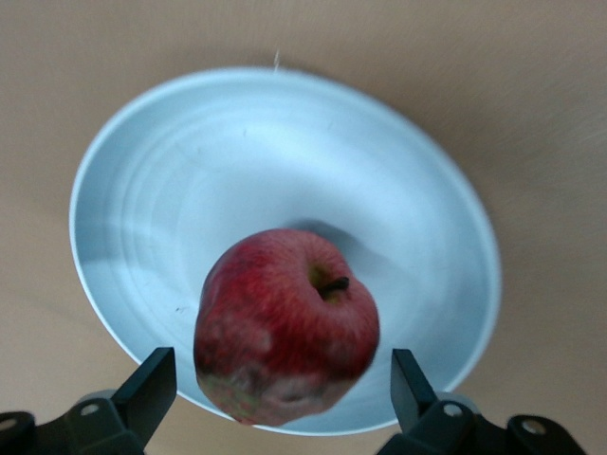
Identify whichever of the spot at (225, 275) and the spot at (178, 250) lies farther from the camera. The spot at (178, 250)
Could you check which is nearer to the camera, the spot at (427, 238) or the spot at (125, 307)? The spot at (427, 238)
Give me the depth of the spot at (448, 92). Use cm. 14.2cm
So which is further, the spot at (390, 306) or the spot at (64, 329)? The spot at (64, 329)
how far the spot at (427, 238) from the spot at (225, 275)
Use cm. 8.8cm
distance from the spot at (178, 250) to the spot at (125, 307), in cm? 4.8cm
